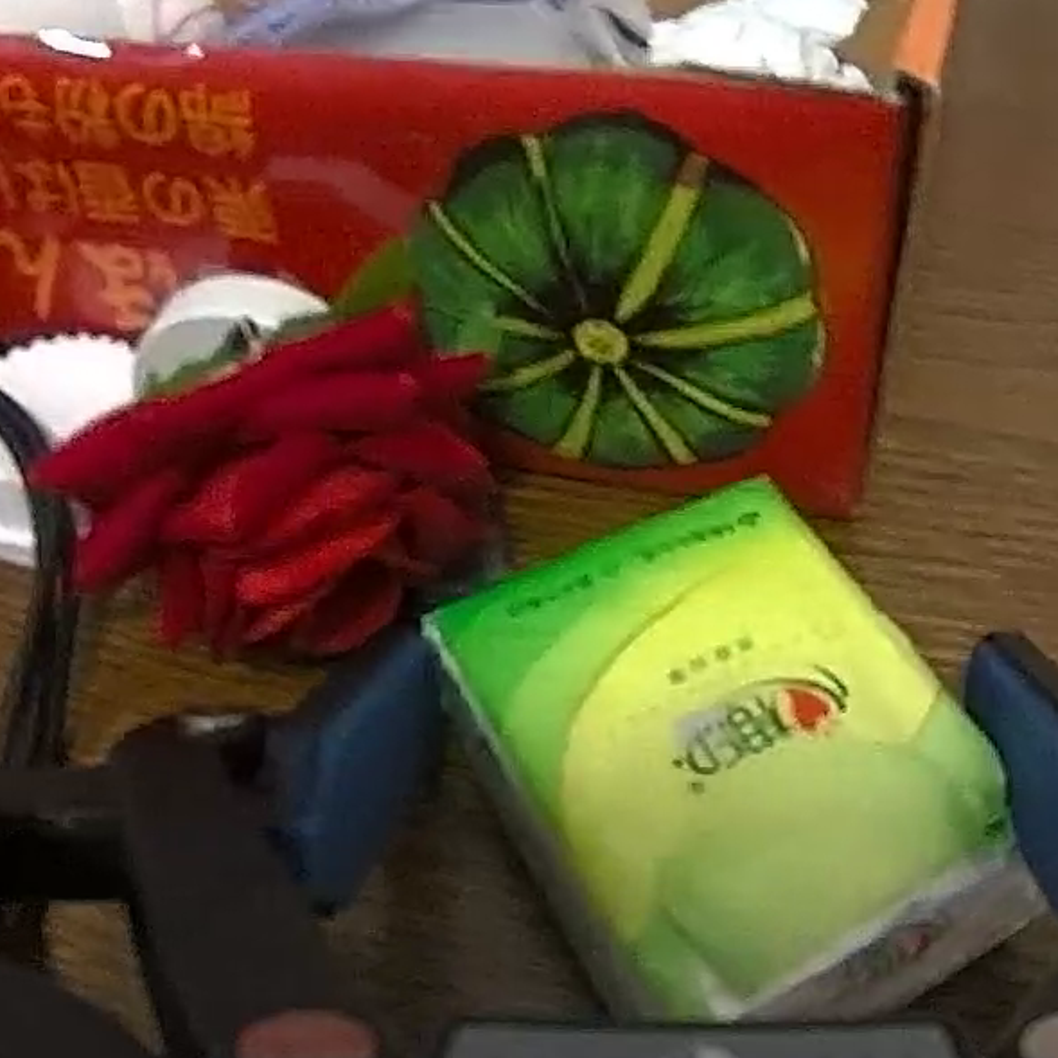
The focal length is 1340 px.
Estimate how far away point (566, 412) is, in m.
0.198
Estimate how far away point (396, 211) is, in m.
0.184
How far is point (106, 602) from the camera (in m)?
0.186
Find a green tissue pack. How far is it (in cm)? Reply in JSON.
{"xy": [753, 807], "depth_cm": 12.0}
